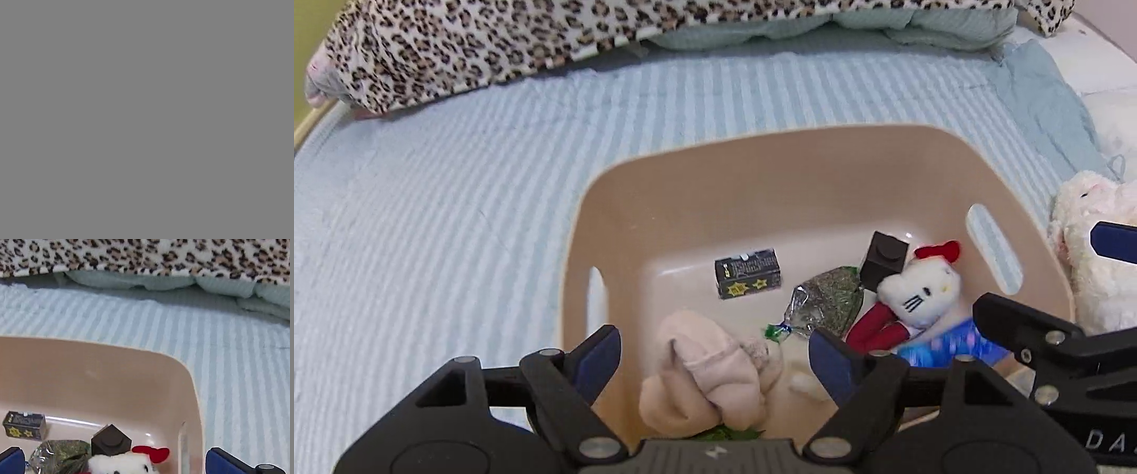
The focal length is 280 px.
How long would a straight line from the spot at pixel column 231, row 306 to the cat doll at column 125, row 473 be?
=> 50.2 centimetres
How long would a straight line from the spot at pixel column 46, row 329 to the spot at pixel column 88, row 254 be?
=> 19.0 centimetres
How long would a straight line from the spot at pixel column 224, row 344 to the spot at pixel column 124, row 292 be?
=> 25.9 centimetres
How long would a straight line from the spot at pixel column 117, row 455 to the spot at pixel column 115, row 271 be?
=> 41.4 centimetres
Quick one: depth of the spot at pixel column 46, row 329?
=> 49.6 centimetres
